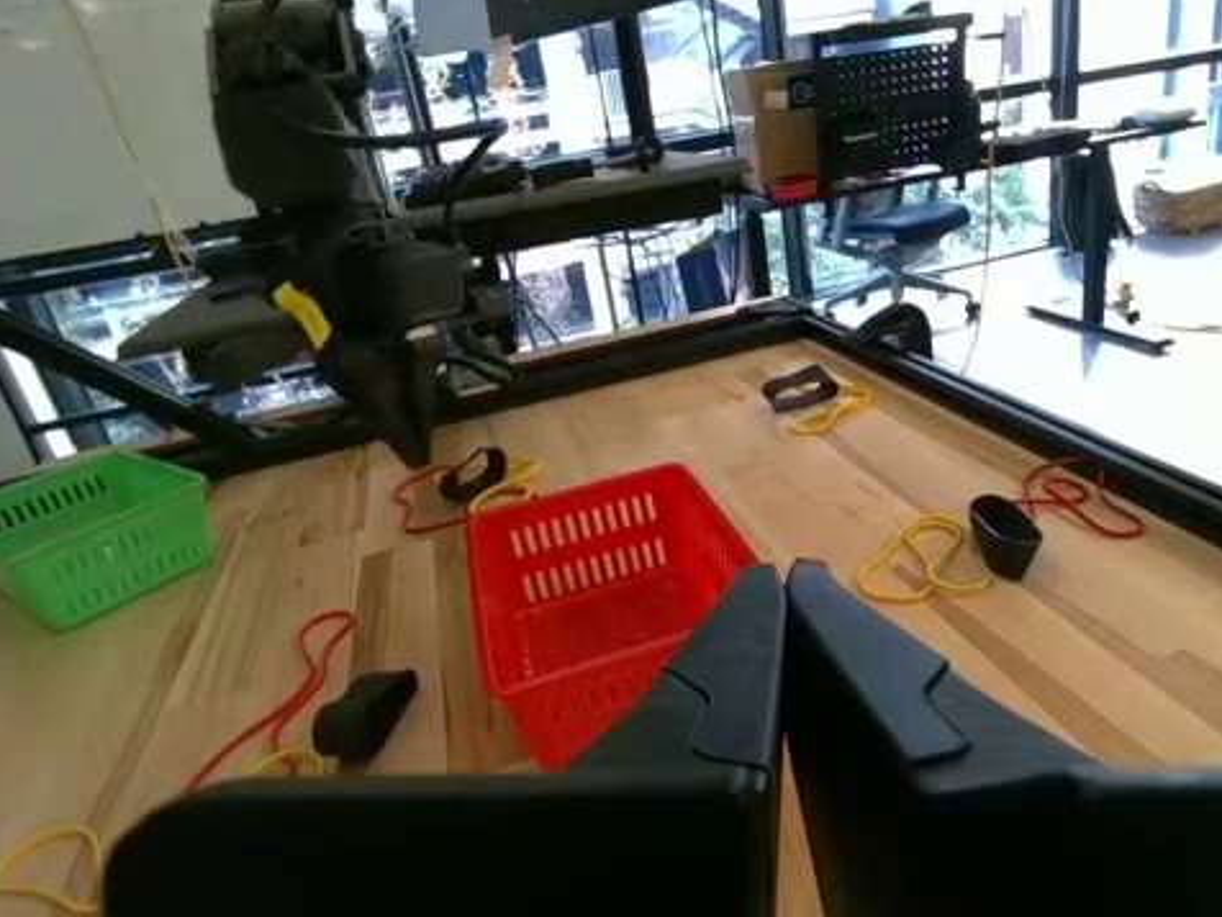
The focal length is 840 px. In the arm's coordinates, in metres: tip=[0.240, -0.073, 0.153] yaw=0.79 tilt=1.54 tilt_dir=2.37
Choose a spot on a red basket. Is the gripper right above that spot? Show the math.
Red basket: pixel (609, 561)
Spot straight below the gripper: below the picture
Gap right in the picture ≈ -0.084 m
Gap up in the picture ≈ 0.288 m
Picture right, in the arm's axes = (cos(yaw), sin(yaw)) = (cos(0.79), sin(0.79)) = (0.704, 0.710)
Picture up, in the arm's axes = (-sin(yaw), cos(yaw)) = (-0.710, 0.704)
Move = gap right × picture right + gap up × picture up = -0.084 × (0.704, 0.710) + 0.288 × (-0.710, 0.704) = (-0.264, 0.143) m
New position = tip + move = (0.240, -0.073) + (-0.264, 0.143) = (-0.024, 0.070) m
Length of the move = √((-0.264)² + 0.143²) = 0.300 m
Lined up (within 0.02 m)? 0.300 ≥ 0.02, so no
